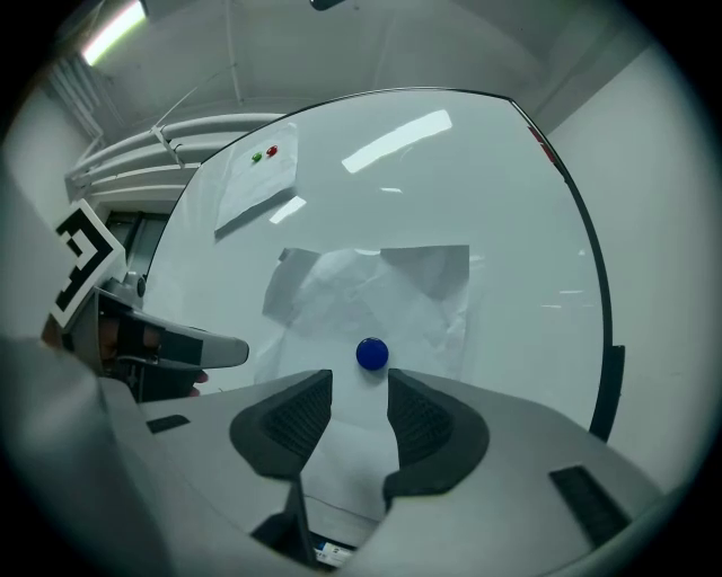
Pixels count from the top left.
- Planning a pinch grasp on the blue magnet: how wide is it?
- About 2.9 cm.
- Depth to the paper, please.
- About 16.4 cm.
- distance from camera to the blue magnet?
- About 14.5 cm.
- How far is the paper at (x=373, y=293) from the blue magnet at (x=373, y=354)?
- About 5.7 cm.
